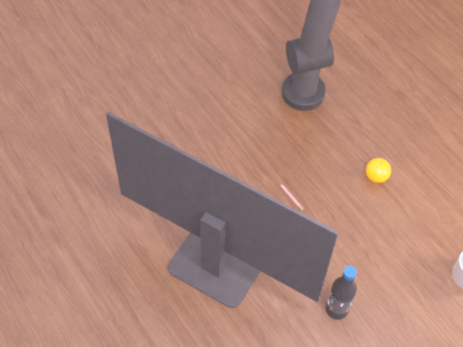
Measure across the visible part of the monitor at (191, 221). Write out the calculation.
Physical span: about 58.1 cm
Opposite edges: (119, 184), (321, 289)
Span in the image = sqrt((321 - 119)^2 + (289 - 184)^2) = 228 px
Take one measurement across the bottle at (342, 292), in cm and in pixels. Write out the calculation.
Physical span: about 5.5 cm
Opposite edges: (331, 289), (353, 296)
Span in the image = sqrt((353 - 331)^2 + (296 - 289)^2) = 23 px
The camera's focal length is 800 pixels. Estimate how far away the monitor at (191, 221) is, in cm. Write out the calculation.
Depth = focal length * physical span / span in the image = 800 * 58.1 / 228 = 203.9 cm
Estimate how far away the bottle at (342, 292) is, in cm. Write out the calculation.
Depth = focal length * physical span / span in the image = 800 * 5.5 / 23 = 191.3 cm
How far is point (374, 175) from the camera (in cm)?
224.3
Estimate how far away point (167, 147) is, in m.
1.762
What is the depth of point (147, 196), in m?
2.024
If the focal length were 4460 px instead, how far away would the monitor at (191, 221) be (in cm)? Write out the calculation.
Depth = focal length * physical span / span in the image = 4460 * 58.1 / 228 = 1136.5 cm
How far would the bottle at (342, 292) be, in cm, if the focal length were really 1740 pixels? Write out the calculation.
Depth = focal length * physical span / span in the image = 1740 * 5.5 / 23 = 416.1 cm
